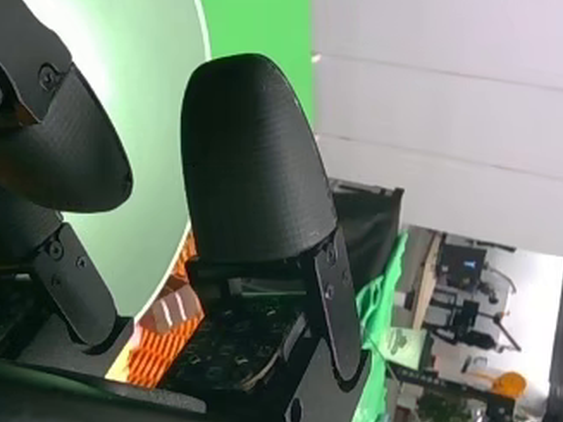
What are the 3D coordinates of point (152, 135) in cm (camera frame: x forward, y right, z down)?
(40.0, -7.6, -4.4)

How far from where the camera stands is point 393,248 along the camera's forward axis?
1.312 meters

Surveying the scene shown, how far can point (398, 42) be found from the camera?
258.5cm

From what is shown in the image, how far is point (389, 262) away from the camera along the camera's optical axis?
130.1 cm

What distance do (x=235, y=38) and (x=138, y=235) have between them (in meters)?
0.312

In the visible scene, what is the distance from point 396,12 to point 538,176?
0.852 meters

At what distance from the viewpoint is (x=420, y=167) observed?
112.53 inches

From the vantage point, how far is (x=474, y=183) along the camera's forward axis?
9.211ft

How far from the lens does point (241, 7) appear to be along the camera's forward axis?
645mm

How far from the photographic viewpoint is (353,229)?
49.98 inches

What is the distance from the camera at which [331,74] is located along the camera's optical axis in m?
2.746

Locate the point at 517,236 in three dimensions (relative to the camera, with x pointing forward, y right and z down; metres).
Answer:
(2.883, 1.006, 0.115)

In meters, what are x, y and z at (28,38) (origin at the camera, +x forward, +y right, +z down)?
(0.133, -0.049, -0.033)

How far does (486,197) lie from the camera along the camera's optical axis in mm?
2825
